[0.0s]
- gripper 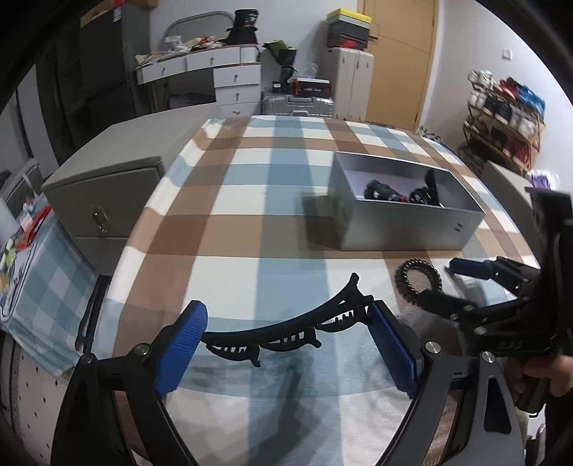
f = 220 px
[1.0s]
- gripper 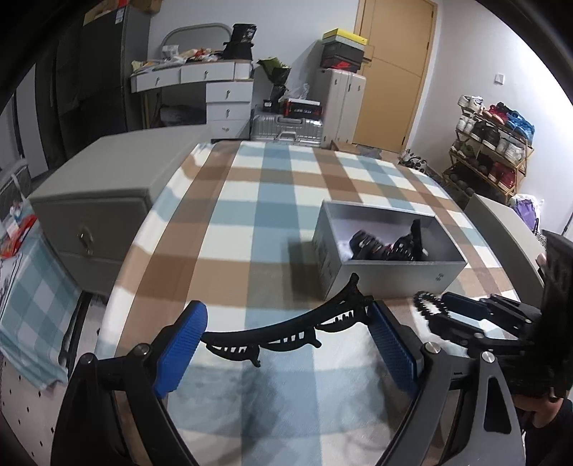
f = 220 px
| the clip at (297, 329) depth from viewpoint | 10.6 cm |
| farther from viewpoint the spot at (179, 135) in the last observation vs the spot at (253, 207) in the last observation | the spot at (179, 135) in the last observation |
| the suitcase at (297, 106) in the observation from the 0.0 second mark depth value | 122.1 cm |
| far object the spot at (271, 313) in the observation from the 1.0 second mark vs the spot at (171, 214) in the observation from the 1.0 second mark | the spot at (171, 214) in the observation from the 1.0 second mark |
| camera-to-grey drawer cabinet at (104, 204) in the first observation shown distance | 31.9 cm |
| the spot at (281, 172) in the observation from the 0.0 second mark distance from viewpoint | 31.6 cm |
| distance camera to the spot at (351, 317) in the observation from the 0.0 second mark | 11.3 cm |
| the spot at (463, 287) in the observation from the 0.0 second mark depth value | 18.8 cm |
